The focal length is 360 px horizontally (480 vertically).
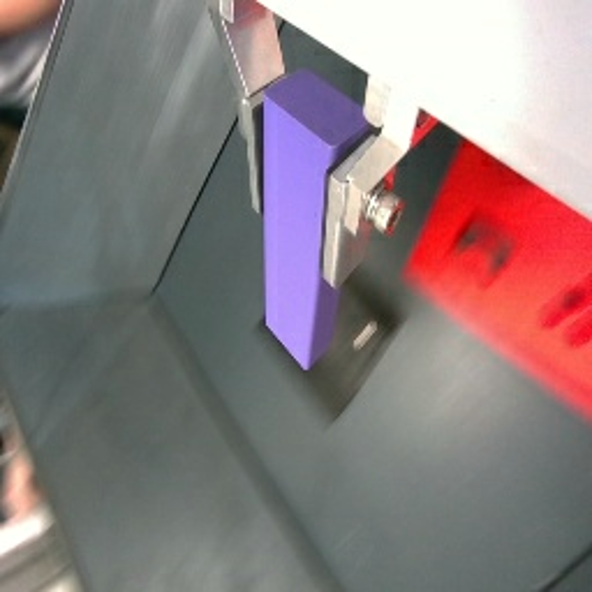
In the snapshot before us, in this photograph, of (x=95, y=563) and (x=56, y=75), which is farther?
(x=56, y=75)

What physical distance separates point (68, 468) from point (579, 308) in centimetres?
53.7

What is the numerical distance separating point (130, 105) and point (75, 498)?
0.364 m

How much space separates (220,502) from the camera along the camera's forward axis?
433 mm

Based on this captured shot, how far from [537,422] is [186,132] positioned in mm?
456

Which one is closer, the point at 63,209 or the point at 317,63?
the point at 317,63

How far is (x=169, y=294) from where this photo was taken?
532mm

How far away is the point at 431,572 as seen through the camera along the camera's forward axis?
1.190ft

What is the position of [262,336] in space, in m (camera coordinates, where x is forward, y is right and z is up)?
(0.419, -0.031, -0.035)

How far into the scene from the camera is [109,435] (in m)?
0.456

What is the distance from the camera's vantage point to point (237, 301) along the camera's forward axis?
477mm

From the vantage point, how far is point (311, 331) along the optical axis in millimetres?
164

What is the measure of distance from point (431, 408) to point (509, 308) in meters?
0.113

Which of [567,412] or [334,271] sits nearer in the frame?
[334,271]

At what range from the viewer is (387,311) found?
0.363 metres

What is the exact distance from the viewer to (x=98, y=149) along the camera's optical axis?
1.516 ft

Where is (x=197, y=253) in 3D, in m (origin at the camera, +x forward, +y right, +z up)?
(0.508, -0.129, 0.045)

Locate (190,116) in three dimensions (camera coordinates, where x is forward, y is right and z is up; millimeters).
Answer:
(460, -126, 172)

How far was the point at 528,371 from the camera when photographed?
32.5 cm

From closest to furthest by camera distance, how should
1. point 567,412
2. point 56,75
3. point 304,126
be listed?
1. point 304,126
2. point 567,412
3. point 56,75

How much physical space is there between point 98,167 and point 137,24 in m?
0.143

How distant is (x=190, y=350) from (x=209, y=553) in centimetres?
20.0

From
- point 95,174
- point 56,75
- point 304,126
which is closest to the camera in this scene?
point 304,126
